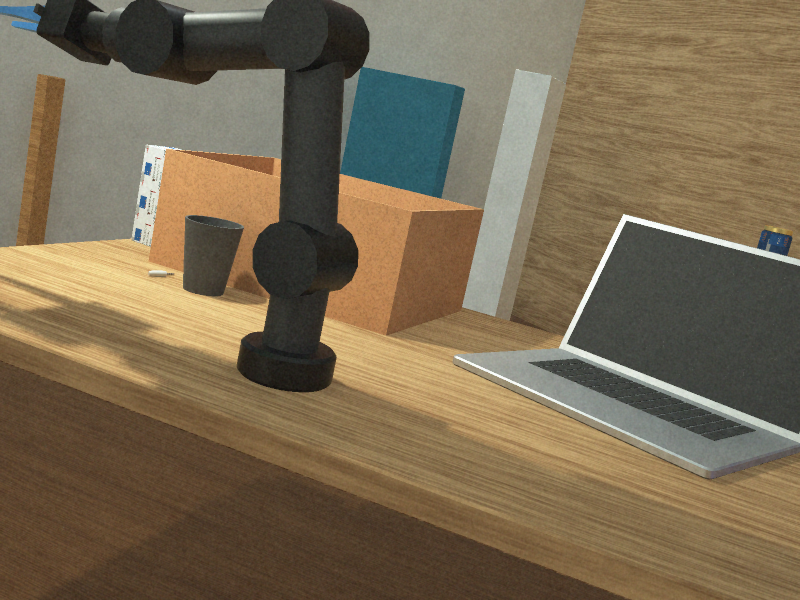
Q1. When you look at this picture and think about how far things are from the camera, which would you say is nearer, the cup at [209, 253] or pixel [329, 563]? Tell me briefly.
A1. The cup at [209, 253], by the look of it.

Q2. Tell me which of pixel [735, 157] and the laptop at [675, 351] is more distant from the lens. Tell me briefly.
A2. Probably pixel [735, 157].

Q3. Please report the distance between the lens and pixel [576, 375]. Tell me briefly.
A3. Roughly 3.8 ft.

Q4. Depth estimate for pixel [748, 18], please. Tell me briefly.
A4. It's 13.5 ft away.

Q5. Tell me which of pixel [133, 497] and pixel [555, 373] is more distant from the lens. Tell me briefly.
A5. My answer is pixel [133, 497].

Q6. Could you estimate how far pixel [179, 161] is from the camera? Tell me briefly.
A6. 4.3 ft from the camera.

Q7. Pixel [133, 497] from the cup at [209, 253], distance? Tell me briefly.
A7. That's roughly 3.7 ft.

